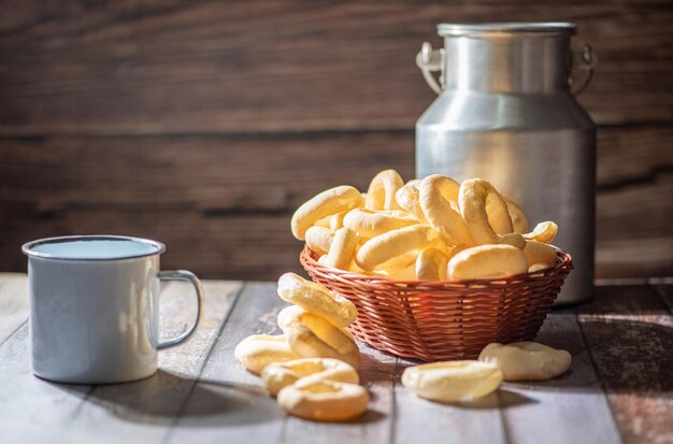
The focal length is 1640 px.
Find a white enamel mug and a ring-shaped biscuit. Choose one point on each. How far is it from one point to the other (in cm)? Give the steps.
White enamel mug: at (97, 306), depth ≈ 96.8 cm
Ring-shaped biscuit: at (453, 380), depth ≈ 95.4 cm
Difference across the image ≈ 21.3 cm
Depth difference = 96.8 - 95.4 = 1.4 cm
Total distance = √(difference across the image² + depth difference²) = √(21.3² + 1.4²) = 21.3 cm
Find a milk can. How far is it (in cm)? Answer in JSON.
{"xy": [517, 126], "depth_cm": 117.4}
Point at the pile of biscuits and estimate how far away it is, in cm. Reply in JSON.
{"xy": [424, 230], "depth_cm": 102.0}
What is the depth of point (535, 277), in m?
1.021
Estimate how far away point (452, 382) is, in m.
0.954
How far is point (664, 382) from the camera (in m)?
1.000
